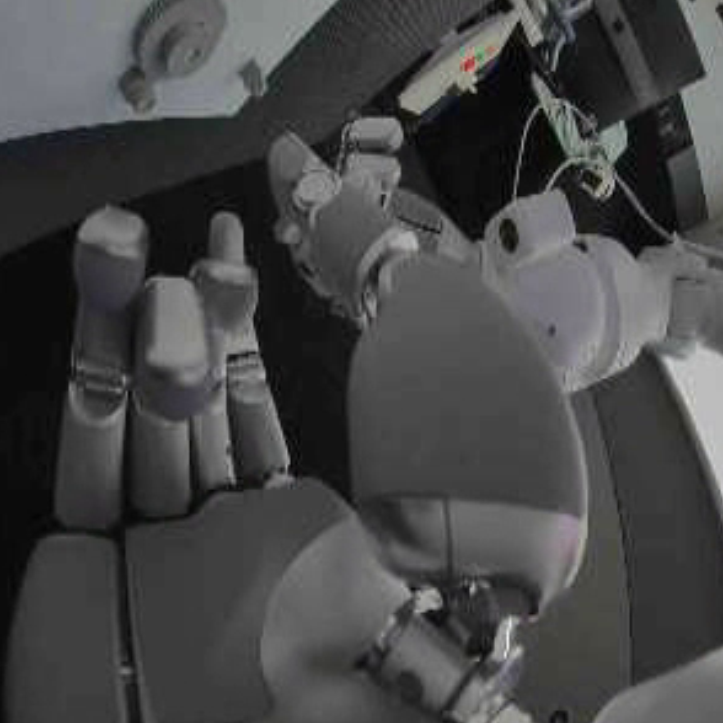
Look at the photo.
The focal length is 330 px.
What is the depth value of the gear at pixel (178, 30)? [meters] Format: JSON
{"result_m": 0.119}

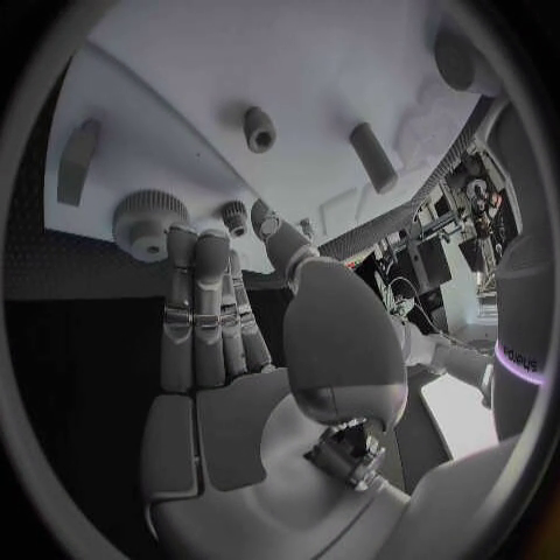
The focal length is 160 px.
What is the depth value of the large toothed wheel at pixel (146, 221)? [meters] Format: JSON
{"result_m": 0.081}

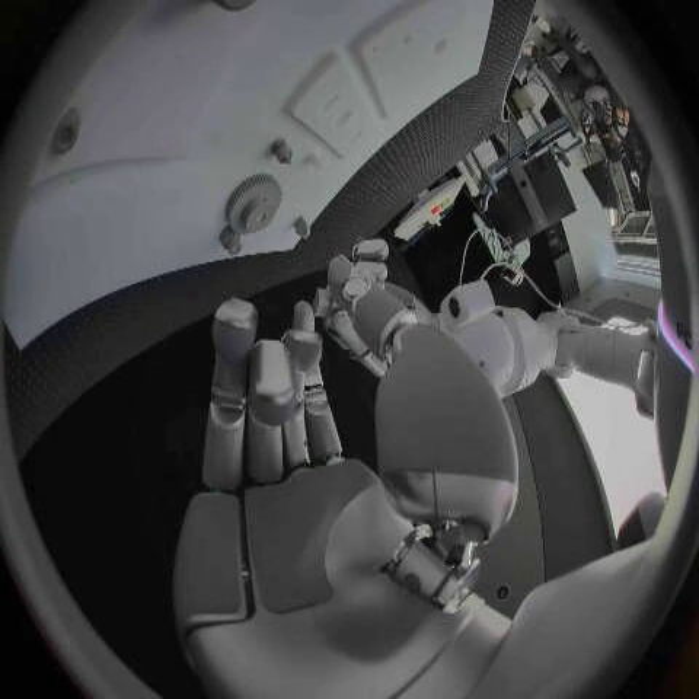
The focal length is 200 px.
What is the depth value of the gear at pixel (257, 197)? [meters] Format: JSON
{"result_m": 0.151}

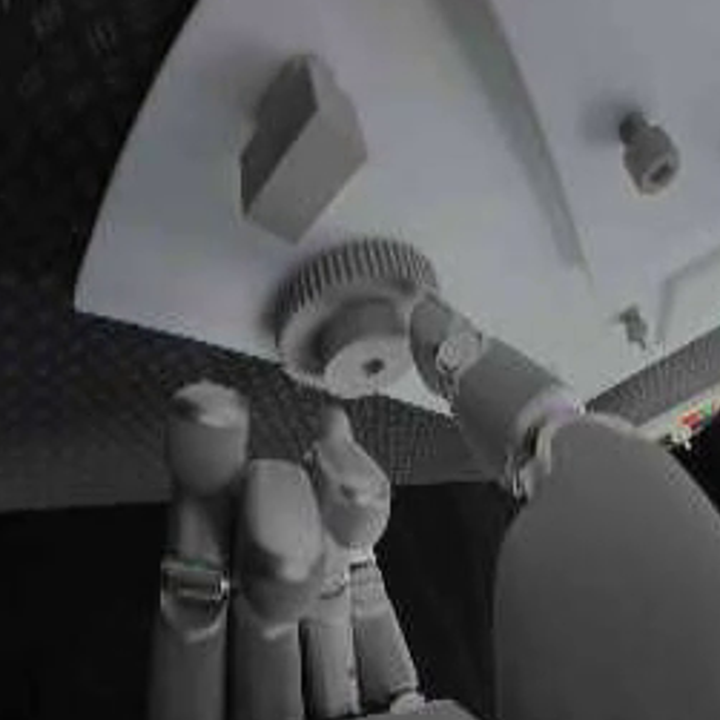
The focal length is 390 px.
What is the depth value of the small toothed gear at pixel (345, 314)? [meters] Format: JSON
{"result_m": 0.121}

